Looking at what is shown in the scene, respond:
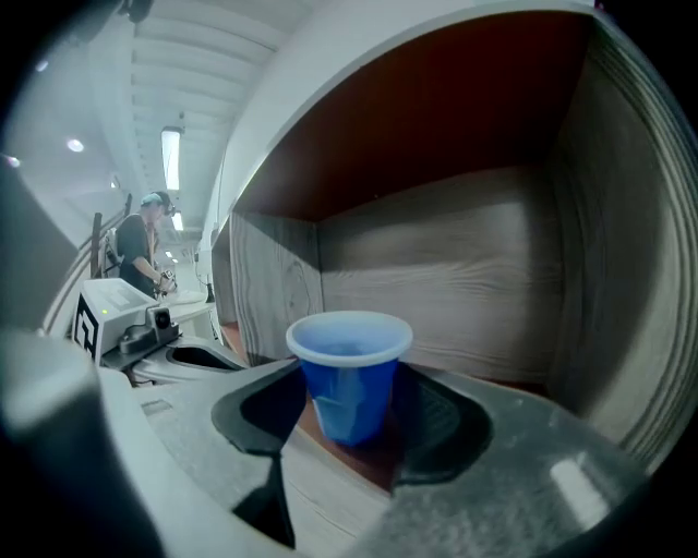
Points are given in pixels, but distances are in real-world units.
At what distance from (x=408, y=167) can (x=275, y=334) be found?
0.799ft

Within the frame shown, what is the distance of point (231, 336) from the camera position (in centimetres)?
29.4

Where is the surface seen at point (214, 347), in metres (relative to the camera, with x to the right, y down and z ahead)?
(-0.145, 0.073, 0.138)

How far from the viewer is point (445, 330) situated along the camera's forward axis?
15.0 cm

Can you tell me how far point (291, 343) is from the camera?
7.5 cm

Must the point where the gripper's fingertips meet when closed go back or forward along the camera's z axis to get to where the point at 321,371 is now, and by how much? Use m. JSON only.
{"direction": "back", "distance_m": 0.037}

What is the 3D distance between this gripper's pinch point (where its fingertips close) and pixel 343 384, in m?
0.039

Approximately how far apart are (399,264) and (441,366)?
123 mm

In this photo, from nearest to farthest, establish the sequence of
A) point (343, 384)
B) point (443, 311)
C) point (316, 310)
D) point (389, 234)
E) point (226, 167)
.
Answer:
point (343, 384)
point (443, 311)
point (389, 234)
point (316, 310)
point (226, 167)

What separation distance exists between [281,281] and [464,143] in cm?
24.3

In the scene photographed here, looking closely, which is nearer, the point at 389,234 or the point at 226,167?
the point at 389,234

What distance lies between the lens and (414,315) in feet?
0.563

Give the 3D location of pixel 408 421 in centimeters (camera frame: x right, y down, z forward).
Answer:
(3.1, 7.7, 6.9)

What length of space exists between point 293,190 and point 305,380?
0.165 m

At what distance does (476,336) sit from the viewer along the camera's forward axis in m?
0.130

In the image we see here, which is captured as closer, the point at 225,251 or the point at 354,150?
the point at 354,150

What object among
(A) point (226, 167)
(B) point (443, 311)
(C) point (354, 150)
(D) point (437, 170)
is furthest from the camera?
(A) point (226, 167)

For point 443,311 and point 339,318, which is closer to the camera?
point 339,318

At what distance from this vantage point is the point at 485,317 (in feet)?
0.408

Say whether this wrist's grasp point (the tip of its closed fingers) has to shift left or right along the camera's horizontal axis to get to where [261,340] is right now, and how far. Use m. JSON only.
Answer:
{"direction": "left", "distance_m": 0.108}

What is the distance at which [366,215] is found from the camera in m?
0.199

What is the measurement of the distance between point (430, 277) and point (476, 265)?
0.046 m

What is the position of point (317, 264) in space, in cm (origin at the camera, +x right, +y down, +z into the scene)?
(-5.3, -2.3, 26.3)

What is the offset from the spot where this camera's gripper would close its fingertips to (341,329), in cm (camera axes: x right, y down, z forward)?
(0.1, -1.9, -0.1)

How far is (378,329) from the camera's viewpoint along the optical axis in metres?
0.100

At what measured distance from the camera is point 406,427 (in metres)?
0.070

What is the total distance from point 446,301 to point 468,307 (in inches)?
0.86
